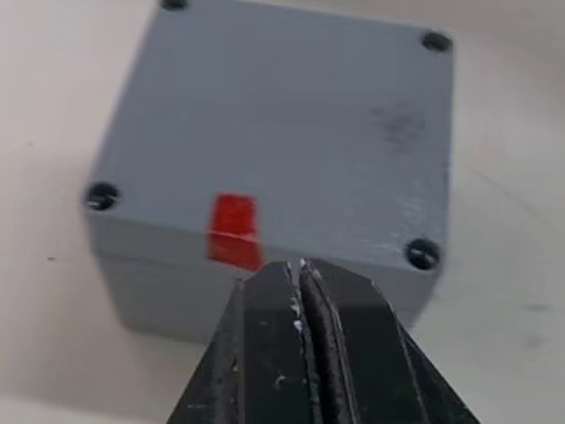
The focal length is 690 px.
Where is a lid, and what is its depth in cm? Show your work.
Position in the image: (284, 127)
Opposite edges: (110, 124), (447, 143)
Size in the image = √((447 − 110)² + (143 − 124)²) = 338 px
Physical size ≈ 7.6 cm
Depth = focal length × physical size / size in the image = 690 × 7.6 / 338 = 15.5 cm
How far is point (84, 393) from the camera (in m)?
0.180
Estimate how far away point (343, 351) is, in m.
0.070
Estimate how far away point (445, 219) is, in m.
0.144
